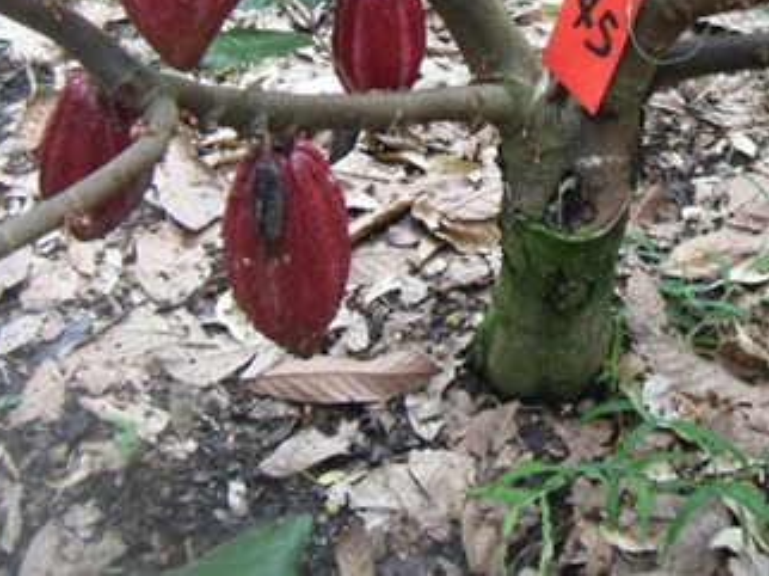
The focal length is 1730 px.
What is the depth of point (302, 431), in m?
1.548
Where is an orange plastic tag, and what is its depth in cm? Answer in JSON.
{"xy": [591, 29], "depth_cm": 127.5}
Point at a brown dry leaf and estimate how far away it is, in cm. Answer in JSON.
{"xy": [345, 378], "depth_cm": 157.8}
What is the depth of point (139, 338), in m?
1.675
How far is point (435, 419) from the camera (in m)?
1.554
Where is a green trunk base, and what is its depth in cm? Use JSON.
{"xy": [550, 311], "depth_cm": 143.0}
